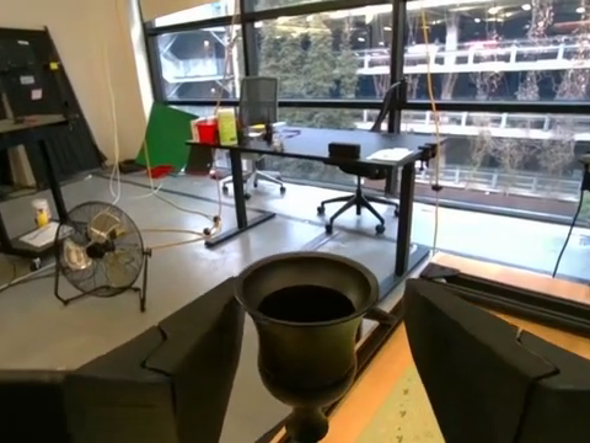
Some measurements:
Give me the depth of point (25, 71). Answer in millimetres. 2683 millimetres.
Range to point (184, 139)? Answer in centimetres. 483 centimetres.
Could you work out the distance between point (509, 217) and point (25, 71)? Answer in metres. 3.76 metres.
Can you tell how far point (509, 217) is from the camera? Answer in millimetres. 3221 millimetres.
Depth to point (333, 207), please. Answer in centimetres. 355 centimetres.
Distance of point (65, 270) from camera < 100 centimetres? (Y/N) N.
